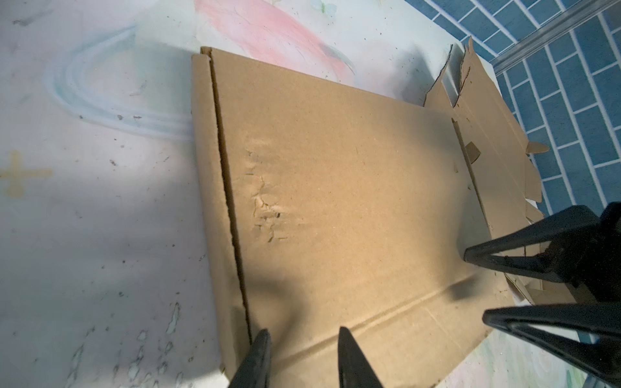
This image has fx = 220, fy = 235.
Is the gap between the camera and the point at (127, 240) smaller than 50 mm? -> No.
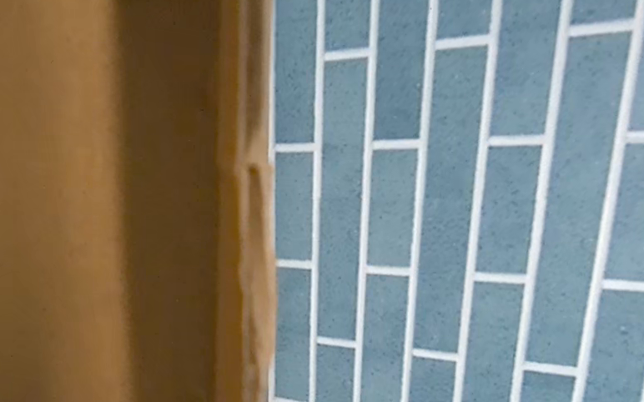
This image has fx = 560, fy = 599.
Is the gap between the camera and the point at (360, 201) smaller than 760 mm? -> Yes.
